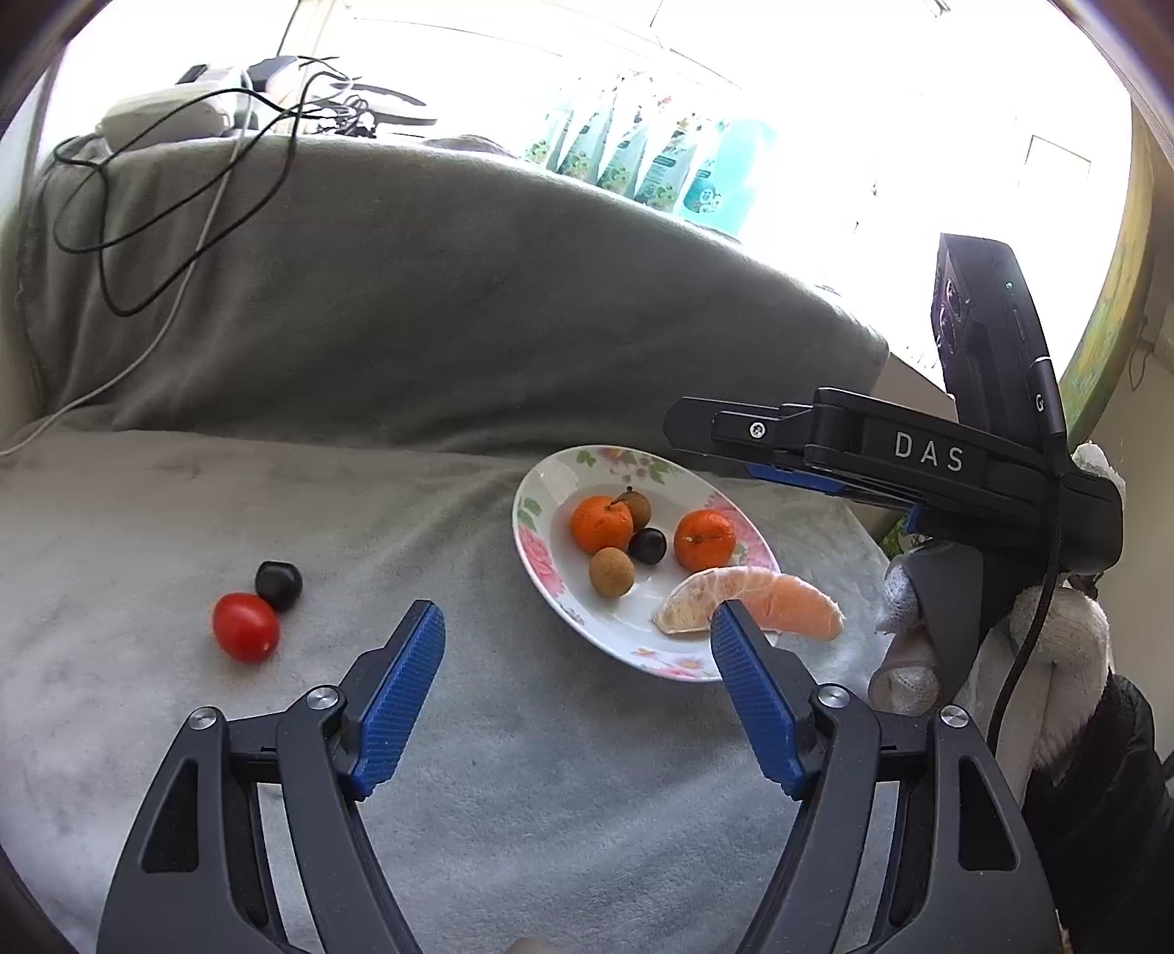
- What distance separates the grey blanket located at (467, 316) from the camera (cm)?
- ~27.5 centimeters
- How far is the floral plate located at (560, 588) located from the grey blanket located at (467, 316) (cm)?
- ~18.2 centimeters
- Width of the small brown fruit located at (613, 574) please. Use cm.
- ~2.5 centimeters
- Along the viewing direction, how far away is the floral plate (cm)?
- ~22.4 centimeters
